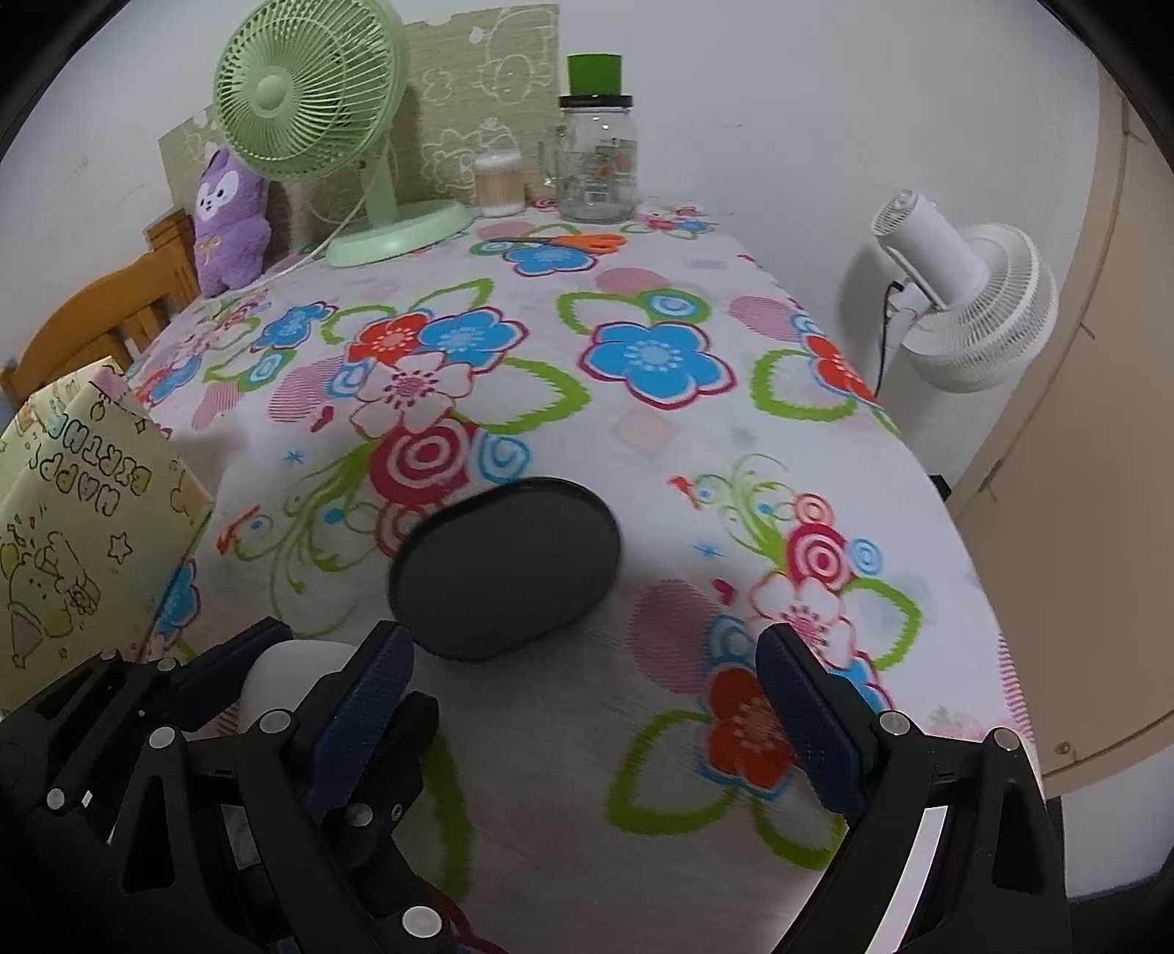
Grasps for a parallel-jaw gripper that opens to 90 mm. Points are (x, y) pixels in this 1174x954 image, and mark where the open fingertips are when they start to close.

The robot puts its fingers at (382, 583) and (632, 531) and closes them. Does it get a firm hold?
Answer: Yes

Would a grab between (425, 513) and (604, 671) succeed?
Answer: Yes

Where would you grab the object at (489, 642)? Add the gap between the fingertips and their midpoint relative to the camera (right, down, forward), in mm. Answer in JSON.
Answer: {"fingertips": [[453, 495], [594, 678]], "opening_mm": 86, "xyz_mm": [-23, 24, 143]}

